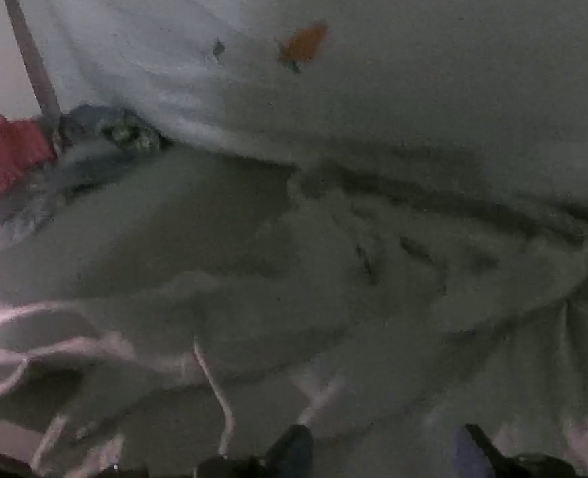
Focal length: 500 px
**Question:** If I'm looking through this camera, how far away is the spot at pixel column 543, row 89 in millimeters? Roughly is fine.
**Answer:** 352mm

**Question:** Determine whether the spot at pixel column 534, row 83 or the spot at pixel column 251, row 195 is closer to the camera.
**Answer:** The spot at pixel column 534, row 83

**Question:** For this image, determine the depth of the spot at pixel column 131, row 120. Measure in millimeters. Roughly is fine.
**Answer:** 756mm

**Question:** Report the depth value at the spot at pixel column 549, row 290. Measure in millimeters. Roughly is fine.
**Answer:** 315mm

**Question:** I need the actual distance from the spot at pixel column 543, row 89 to the spot at pixel column 131, row 120, not the on-screen one. Measure in millimeters. Roughly is fine.
**Answer:** 613mm

